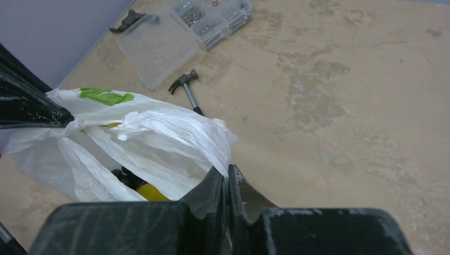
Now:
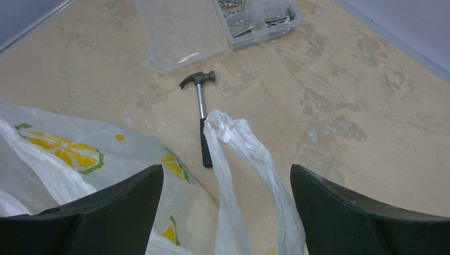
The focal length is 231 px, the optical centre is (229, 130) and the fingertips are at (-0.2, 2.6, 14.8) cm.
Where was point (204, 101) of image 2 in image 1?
[193, 96]
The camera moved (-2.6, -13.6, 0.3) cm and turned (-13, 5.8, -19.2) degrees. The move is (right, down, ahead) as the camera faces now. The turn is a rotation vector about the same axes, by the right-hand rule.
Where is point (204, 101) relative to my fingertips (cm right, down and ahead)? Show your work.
In image 1: (193, 96)
Lens distortion: small
Corrected for the turn = (193, 96) rotated by (13, -5.8, 19.2) degrees = (189, 24)
Shift in y = 24 - 101 = -77 px
Pixels from centre = 24 - 130 = -106 px
Depth = (focal length * move down - pixels from centre * move ahead) / shift = (231 * (-13.6) - (-106) * 0.3) / (-77) = (-3141.6 - (-31.8)) / (-77) = -3109.8 / (-77) = 40.4 cm
Right of the camera = (x - centre x) * depth / focal length = (204 - 229) * 40.4 / 231 = -4.4 cm
Down from the camera = (y - centre y) * depth / focal length = (101 - 130) * 40.4 / 231 = -5.1 cm
From the fingertips = (right, down, depth) - fingertips = (-4.4, -5.1, 40.4) - (-0.2, 2.6, 14.8) = (-4.2, -7.7, 25.6) cm
Between the fingers? no
